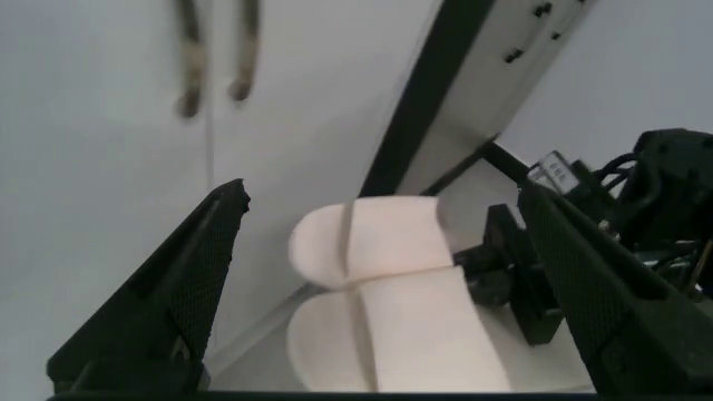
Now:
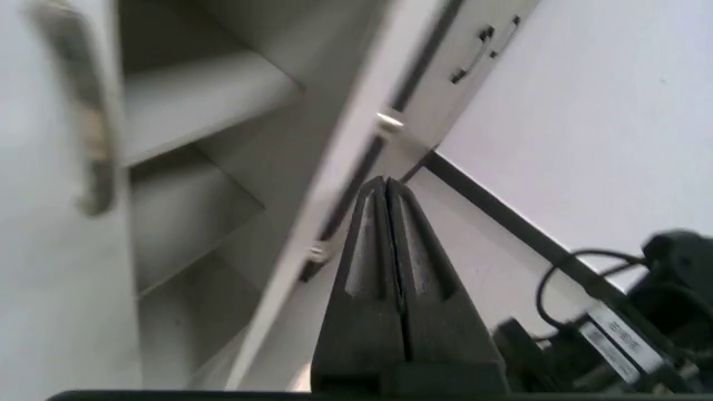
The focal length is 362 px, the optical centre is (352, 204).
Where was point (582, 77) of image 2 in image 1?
[658, 58]
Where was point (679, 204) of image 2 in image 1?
out of view
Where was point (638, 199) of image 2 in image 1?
out of view
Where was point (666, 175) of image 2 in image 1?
out of view
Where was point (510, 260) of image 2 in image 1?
hidden
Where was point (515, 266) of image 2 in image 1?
hidden
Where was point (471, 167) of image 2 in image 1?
[533, 157]
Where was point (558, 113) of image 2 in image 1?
[630, 97]
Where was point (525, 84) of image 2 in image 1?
[593, 68]
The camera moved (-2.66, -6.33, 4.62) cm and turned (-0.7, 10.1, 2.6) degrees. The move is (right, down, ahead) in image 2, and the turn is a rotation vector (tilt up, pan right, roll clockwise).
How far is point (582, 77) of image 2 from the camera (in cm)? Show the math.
In image 1: (658, 58)
Lens distortion: too large to triangulate
Depth ≈ 86.2 cm
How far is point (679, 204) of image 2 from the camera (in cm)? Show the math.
In image 1: out of view, so can't triangulate
Depth ≈ 88.7 cm
